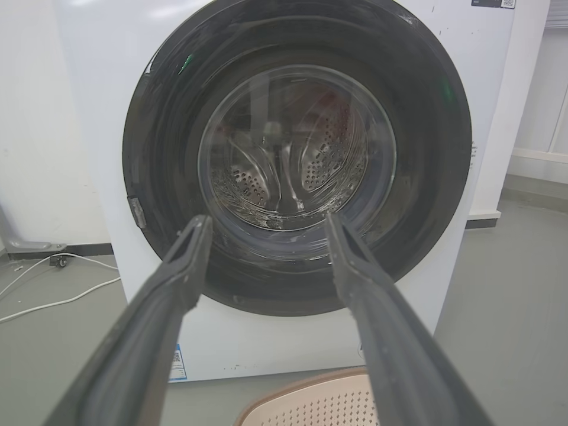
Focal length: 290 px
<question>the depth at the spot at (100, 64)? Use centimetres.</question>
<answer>about 34.5 cm</answer>
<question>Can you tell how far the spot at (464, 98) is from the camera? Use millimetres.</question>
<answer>about 379 mm</answer>
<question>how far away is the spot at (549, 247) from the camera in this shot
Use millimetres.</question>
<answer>about 1117 mm</answer>
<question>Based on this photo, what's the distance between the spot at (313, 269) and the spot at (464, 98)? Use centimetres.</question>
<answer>about 33.0 cm</answer>
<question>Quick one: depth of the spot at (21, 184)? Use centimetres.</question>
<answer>about 96.1 cm</answer>
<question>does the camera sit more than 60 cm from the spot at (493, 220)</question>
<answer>yes</answer>
